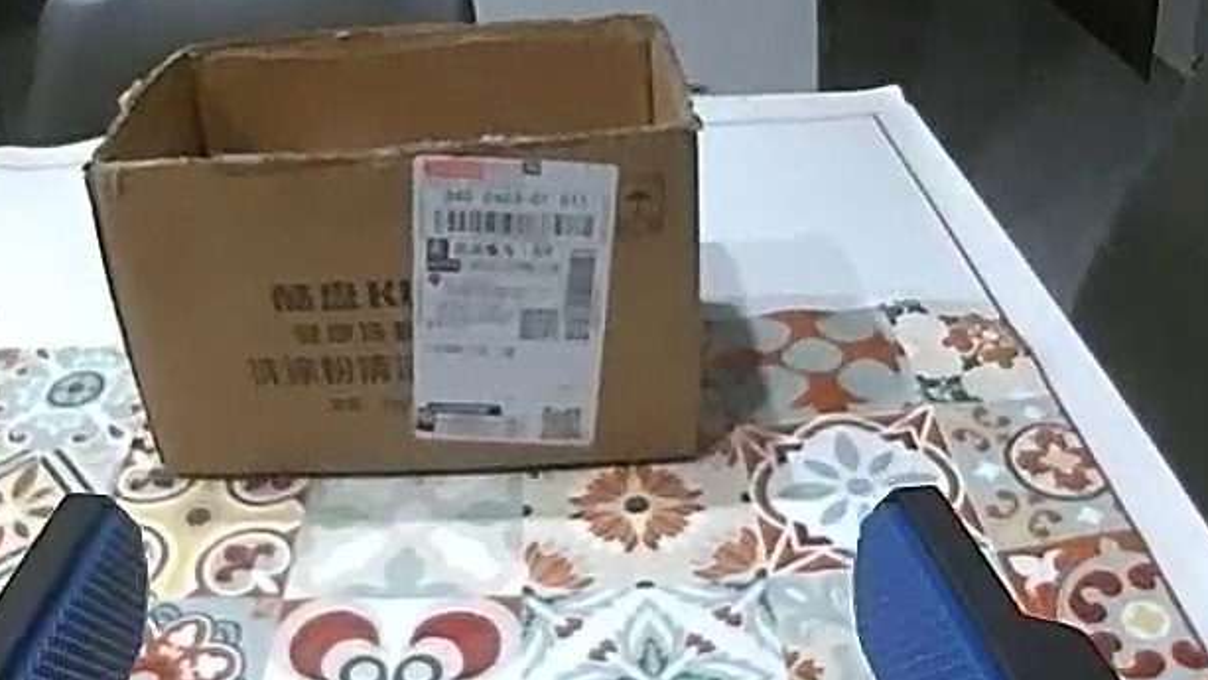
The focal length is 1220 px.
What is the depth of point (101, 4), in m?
0.919
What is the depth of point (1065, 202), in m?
2.182
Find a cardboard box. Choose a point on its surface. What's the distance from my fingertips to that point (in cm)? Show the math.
Where the fingertips would meet: at (507, 515), depth ≈ 12.9 cm
Cardboard box: at (385, 241), depth ≈ 44.8 cm
Ahead = object depth - fingertip depth = 44.8 - 12.9 = 31.9 cm
Right of the fingertips ≈ -4.3 cm
Down from the fingertips ≈ -1.4 cm
Distance = sqrt(ahead^2 + right^2 + down^2) = sqrt(31.9^2 + (-4.3)^2 + (-1.4)^2) = 32.2 cm
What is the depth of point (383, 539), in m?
0.464
